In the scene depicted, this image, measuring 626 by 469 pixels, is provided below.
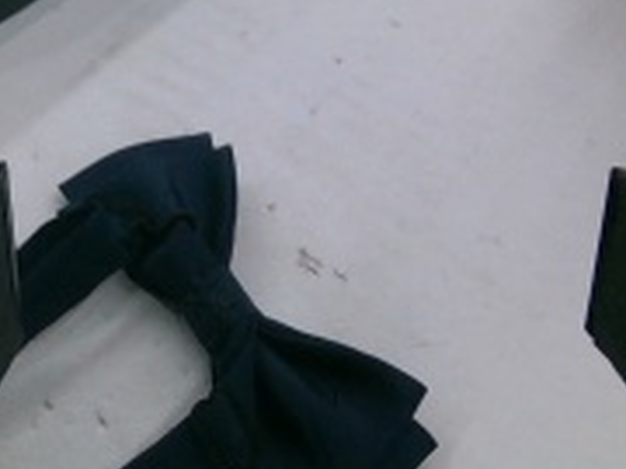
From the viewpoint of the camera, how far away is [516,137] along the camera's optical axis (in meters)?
0.27

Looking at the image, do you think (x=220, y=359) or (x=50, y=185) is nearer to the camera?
(x=220, y=359)

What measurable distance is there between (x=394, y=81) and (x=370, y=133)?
0.089ft

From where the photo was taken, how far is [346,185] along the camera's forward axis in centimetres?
24.3

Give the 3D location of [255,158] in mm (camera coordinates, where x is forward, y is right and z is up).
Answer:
(241, -19, 25)

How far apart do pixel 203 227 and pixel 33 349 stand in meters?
0.06

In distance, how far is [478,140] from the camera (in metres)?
0.26

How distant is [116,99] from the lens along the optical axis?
24.1cm

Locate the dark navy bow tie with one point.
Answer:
(224, 342)

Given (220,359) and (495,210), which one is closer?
(220,359)

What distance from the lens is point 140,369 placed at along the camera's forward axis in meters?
0.20

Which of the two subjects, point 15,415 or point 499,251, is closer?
point 15,415

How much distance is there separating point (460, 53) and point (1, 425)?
20.2 cm

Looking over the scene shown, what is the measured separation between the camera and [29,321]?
0.632ft

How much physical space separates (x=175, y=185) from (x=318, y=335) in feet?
0.19

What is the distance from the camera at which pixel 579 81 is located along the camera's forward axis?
0.948 feet

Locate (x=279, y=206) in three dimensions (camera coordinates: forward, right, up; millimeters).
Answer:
(233, -11, 9)

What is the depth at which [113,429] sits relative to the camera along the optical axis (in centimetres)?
19.0
